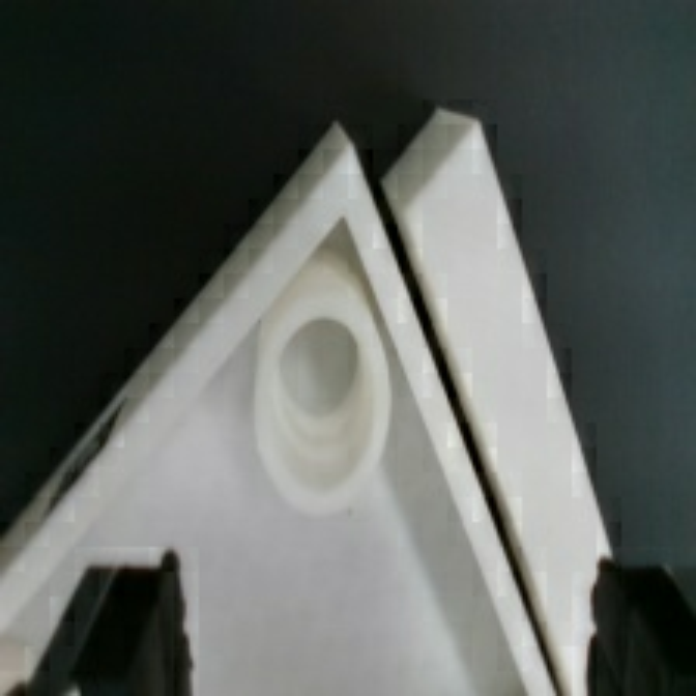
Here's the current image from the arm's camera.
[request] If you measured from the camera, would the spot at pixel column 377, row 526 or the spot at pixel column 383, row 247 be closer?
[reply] the spot at pixel column 383, row 247
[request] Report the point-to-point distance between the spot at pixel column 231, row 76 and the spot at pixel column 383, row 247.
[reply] roughly 0.052 metres
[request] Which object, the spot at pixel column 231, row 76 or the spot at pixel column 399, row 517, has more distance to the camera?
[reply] the spot at pixel column 399, row 517
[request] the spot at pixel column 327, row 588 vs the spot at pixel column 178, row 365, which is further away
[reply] the spot at pixel column 327, row 588
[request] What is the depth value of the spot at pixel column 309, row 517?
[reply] roughly 0.155 metres
